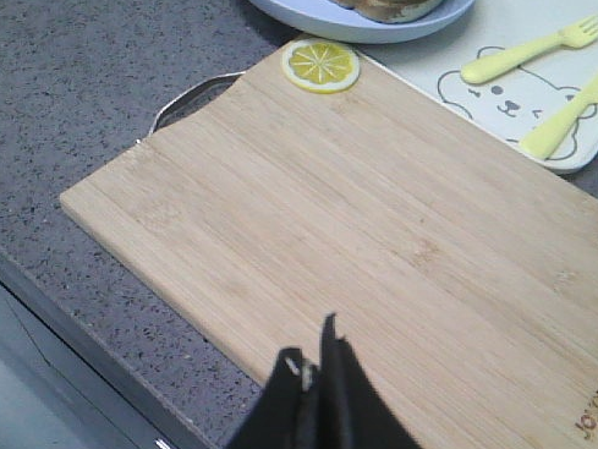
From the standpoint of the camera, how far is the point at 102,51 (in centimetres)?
46.2

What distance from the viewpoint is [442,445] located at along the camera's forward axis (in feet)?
0.97

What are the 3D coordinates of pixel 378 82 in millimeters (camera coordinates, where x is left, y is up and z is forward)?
(-59, 105, 446)

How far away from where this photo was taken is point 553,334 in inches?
13.23

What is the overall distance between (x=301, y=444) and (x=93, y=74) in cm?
42.0

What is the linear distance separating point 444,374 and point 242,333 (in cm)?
10.9

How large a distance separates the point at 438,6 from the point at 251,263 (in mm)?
292

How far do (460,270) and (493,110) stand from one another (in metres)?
0.16

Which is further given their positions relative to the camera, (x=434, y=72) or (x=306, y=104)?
(x=434, y=72)

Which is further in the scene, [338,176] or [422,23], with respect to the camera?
[422,23]

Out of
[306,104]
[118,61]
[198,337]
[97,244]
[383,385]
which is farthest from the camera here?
[118,61]

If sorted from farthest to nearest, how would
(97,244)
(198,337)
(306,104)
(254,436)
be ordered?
1. (306,104)
2. (97,244)
3. (198,337)
4. (254,436)

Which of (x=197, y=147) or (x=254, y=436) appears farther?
(x=197, y=147)

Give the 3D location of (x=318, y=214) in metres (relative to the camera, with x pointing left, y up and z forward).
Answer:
(-0.012, 0.006, 0.371)

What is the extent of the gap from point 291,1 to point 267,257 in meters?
0.25

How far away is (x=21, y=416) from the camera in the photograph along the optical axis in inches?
46.15

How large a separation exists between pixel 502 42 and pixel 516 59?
3.3 cm

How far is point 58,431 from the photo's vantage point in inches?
45.64

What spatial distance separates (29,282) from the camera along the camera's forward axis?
35.1cm

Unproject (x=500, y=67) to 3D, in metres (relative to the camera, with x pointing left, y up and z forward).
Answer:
(-0.159, 0.124, 0.477)

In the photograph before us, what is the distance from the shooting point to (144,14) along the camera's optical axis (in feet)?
1.62

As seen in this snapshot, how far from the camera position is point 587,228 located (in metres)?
0.38

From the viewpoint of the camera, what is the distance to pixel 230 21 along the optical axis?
497mm
